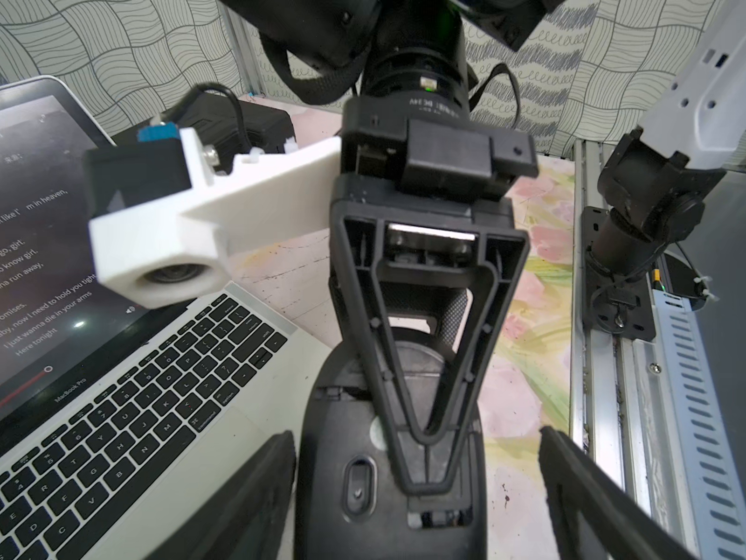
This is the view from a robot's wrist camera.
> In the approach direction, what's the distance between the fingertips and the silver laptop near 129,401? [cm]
13 cm
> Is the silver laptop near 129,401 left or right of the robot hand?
left
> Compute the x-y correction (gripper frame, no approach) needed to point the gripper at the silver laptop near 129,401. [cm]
left by 25 cm / down by 13 cm
